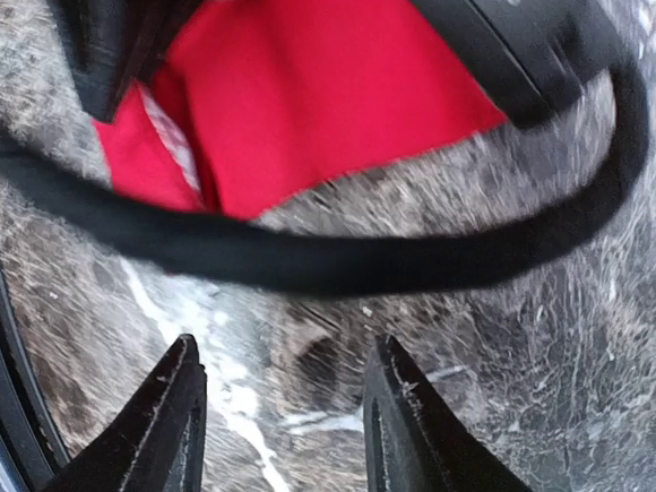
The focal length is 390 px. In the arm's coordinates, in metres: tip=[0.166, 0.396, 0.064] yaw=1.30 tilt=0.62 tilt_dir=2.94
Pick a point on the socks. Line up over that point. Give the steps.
Socks: at (317, 85)
Going straight down, the gripper lands at: (295, 309)
Gap right in the picture ≈ 0.007 m
Gap up in the picture ≈ 0.075 m
Picture right, in the arm's axes = (cos(yaw), sin(yaw)) = (cos(1.30), sin(1.30)) = (0.267, 0.964)
Picture up, in the arm's axes = (-sin(yaw), cos(yaw)) = (-0.964, 0.267)
Move = gap right · picture right + gap up · picture up = 0.007 · (0.267, 0.964) + 0.075 · (-0.964, 0.267) = (-0.070, 0.027) m
Goal = tip + move = (0.166, 0.396) + (-0.070, 0.027) = (0.096, 0.423) m
Length of the move = √((-0.070)² + 0.027²) = 0.075 m
Lined up to begin with (within 0.02 m)? 0.075 ≥ 0.02, so no
